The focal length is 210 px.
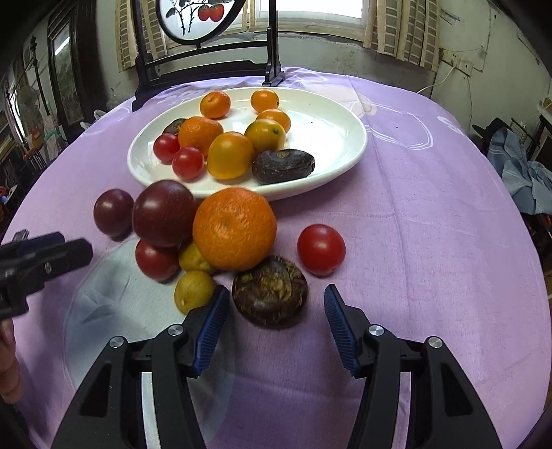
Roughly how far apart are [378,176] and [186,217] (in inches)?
6.85

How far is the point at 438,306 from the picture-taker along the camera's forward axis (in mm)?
110

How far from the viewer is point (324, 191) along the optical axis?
17.4cm

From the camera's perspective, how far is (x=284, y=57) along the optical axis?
2.442 feet

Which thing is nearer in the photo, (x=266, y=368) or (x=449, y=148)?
(x=266, y=368)

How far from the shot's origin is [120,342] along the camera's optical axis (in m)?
0.060

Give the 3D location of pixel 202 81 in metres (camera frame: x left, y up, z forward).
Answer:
(0.184, 0.379, 0.400)

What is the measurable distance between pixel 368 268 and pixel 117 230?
0.192 meters

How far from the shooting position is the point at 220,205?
101 millimetres

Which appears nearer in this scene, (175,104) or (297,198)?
(297,198)

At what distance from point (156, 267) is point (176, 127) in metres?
0.172

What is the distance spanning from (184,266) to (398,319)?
0.137 m

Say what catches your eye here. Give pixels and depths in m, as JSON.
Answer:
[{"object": "white plate", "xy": [331, 138], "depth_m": 0.216}, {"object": "brown wrinkled fruit", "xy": [270, 291], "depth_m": 0.104}]

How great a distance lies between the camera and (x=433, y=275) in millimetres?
124

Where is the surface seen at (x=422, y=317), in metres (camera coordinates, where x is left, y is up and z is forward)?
(-0.095, -0.054, 0.108)

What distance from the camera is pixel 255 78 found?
37.7 cm

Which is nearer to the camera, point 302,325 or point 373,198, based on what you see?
point 302,325

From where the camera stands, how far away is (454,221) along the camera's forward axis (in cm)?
15.0
